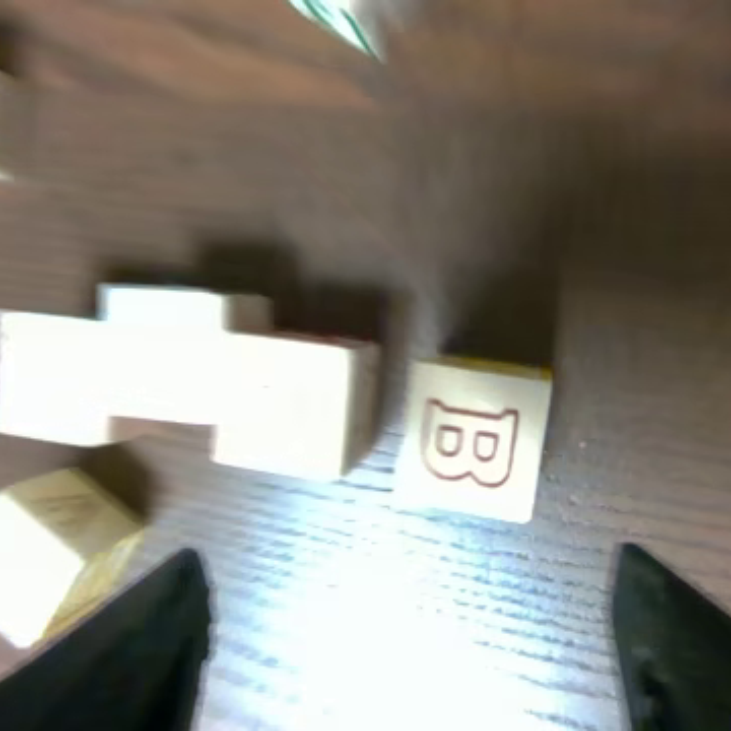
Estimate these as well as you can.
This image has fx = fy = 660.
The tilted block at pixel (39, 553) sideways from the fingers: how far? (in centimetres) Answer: Maybe 8.9 centimetres to the left.
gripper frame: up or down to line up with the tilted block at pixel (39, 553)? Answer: You'd move down.
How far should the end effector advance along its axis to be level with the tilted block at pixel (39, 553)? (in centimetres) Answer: Approx. 5.5 centimetres.
